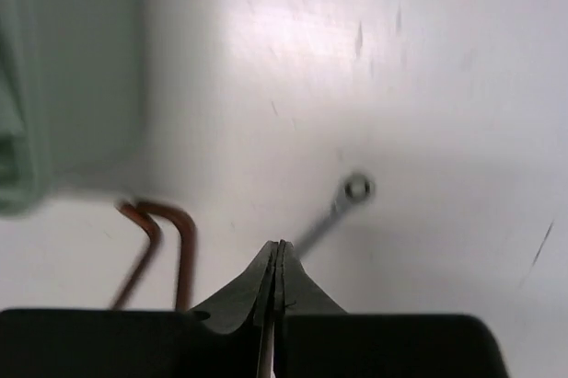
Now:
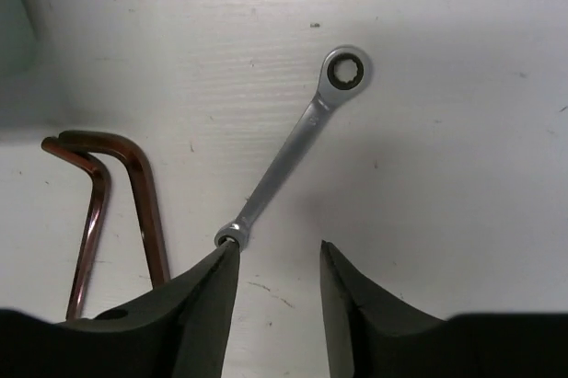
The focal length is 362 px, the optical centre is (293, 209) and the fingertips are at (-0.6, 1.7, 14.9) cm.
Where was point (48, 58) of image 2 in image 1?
[143, 150]
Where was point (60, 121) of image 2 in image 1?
[134, 190]
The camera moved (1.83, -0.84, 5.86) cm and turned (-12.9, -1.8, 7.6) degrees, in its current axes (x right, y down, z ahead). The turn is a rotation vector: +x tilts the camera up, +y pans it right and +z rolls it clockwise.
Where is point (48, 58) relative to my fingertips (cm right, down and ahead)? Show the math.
Match in image 1: (143, 150)
Lens distortion: small
With the camera's turn undone = (143, 150) rotated by (12.9, 1.8, -7.6) degrees = (136, 85)
Disparity in x = 136 - 48 = 88 px
Pixels from centre = 136 - 293 = -157 px
Depth = (focal length * move right - pixels from centre * move ahead) / disparity = (362 * 1.83 - (-157) * 5.86) / 88 = (662.46 - (-920.02)) / 88 = 1582.48 / 88 = 18.0 cm
Right of the camera ~ -12.4 cm
Down from the camera ~ -7.7 cm
Offset = (right, down, depth) - fingertips = (-12.4, -7.7, 18.0) - (-0.6, 1.7, 14.9) = (-11.8, -9.4, 3.1) cm
Between the fingers? no
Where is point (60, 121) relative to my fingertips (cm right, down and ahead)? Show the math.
Match in image 1: (134, 190)
Lens distortion: small
With the camera's turn undone = (134, 190) rotated by (12.9, 1.8, -7.6) degrees = (136, 128)
Disparity in x = 136 - 60 = 76 px
Pixels from centre = 136 - 293 = -157 px
Depth = (focal length * move right - pixels from centre * move ahead) / disparity = (362 * 1.83 - (-157) * 5.86) / 76 = (662.46 - (-920.02)) / 76 = 1582.48 / 76 = 20.8 cm
Right of the camera ~ -13.6 cm
Down from the camera ~ -5.1 cm
Offset = (right, down, depth) - fingertips = (-13.6, -5.1, 20.8) - (-0.6, 1.7, 14.9) = (-13.0, -6.8, 5.9) cm
Between the fingers? no
